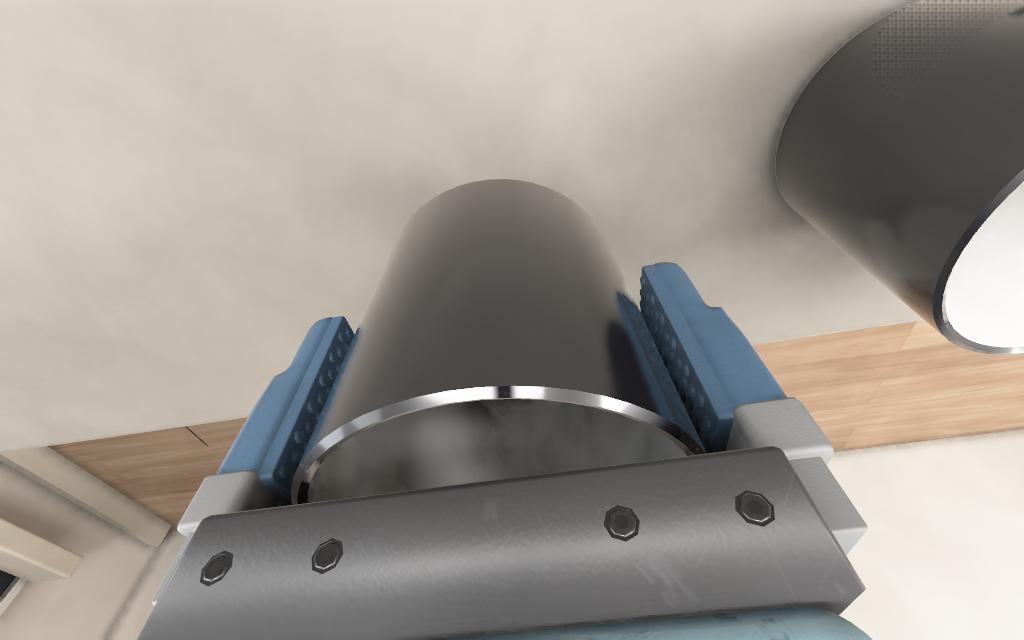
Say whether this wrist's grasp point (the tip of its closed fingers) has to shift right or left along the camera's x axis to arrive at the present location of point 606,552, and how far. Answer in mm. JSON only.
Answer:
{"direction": "right", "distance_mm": 16}

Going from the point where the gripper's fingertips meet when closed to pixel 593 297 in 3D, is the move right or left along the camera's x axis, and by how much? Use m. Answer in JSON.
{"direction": "right", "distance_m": 0.021}

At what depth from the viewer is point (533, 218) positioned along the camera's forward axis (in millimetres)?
111

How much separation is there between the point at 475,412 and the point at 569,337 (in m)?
0.095

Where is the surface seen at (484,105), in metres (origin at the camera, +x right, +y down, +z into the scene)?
(-0.011, -0.085, 0.164)

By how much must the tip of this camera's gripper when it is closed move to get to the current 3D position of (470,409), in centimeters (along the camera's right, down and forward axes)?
(-1.2, 2.9, 2.9)

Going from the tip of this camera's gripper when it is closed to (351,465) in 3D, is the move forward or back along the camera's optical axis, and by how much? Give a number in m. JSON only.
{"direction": "back", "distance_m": 0.023}

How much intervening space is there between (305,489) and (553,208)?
3.63 inches

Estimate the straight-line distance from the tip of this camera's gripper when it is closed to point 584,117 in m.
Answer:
0.101

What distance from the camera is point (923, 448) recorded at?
1.638m

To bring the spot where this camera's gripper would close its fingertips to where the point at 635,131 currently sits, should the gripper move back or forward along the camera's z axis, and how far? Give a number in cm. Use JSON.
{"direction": "forward", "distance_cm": 4.1}

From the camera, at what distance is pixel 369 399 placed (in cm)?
6.8

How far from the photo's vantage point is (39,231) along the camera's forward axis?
0.192m

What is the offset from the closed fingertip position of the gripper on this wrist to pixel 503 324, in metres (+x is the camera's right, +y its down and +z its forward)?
(0.002, -0.005, -0.057)

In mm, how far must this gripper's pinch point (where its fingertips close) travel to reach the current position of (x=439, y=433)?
43

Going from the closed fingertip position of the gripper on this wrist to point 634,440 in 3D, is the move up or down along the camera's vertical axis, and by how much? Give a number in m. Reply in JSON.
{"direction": "down", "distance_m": 0.029}

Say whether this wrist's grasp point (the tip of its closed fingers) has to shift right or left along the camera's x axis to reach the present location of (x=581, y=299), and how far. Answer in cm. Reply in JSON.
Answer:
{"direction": "right", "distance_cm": 1.8}

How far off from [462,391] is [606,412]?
88mm

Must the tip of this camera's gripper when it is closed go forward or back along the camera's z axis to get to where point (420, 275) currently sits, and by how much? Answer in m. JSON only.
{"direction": "back", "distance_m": 0.037}

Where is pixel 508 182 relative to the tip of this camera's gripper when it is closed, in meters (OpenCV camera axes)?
(0.002, -0.048, -0.002)
